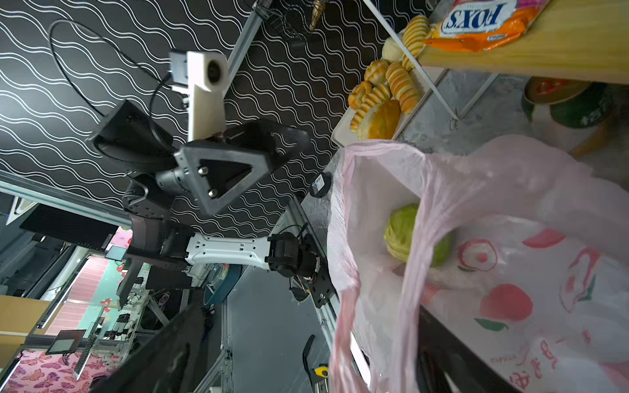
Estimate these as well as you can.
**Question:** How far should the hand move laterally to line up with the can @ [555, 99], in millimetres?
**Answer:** It's 276 mm to the right.

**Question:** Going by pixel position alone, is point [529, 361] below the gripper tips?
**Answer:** Yes.

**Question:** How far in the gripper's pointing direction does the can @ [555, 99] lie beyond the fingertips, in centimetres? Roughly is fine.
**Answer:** Looks like 19 cm.

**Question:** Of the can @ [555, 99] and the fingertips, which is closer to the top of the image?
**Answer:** The can @ [555, 99] is nearer the top of the image than the fingertips.

